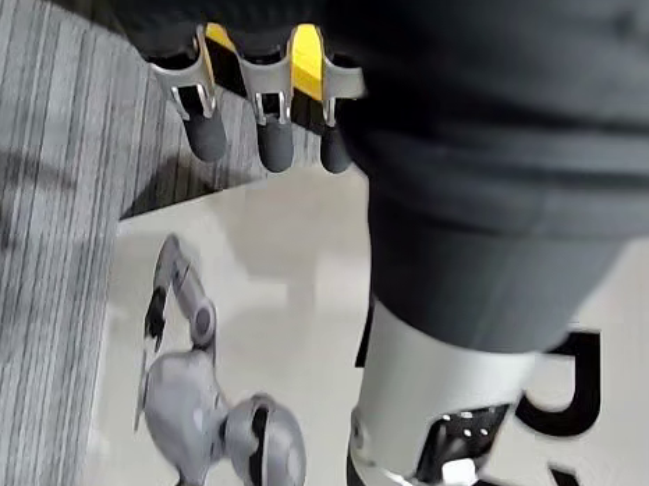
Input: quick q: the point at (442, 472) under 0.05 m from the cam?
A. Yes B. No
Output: B. No
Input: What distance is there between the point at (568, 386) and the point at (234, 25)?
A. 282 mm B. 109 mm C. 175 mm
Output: C. 175 mm
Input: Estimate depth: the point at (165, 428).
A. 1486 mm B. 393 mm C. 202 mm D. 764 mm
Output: B. 393 mm
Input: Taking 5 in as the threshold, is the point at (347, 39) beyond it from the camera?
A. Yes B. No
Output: B. No
